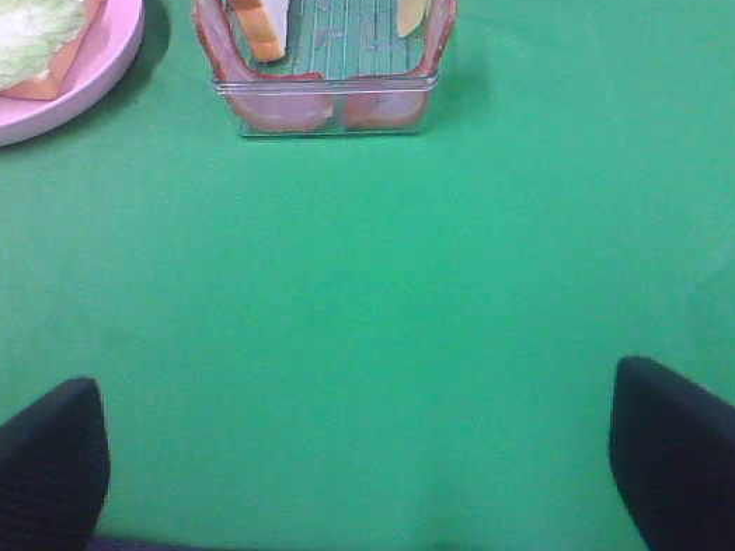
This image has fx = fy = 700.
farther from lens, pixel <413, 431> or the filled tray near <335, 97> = the filled tray near <335, 97>
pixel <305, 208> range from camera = 0.41 metres
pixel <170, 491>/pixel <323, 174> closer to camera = pixel <170, 491>
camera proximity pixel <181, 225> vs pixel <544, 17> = pixel <181, 225>
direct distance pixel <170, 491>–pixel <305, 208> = 0.17 metres
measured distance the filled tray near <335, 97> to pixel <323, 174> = 0.05 metres
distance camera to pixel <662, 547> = 0.11 metres
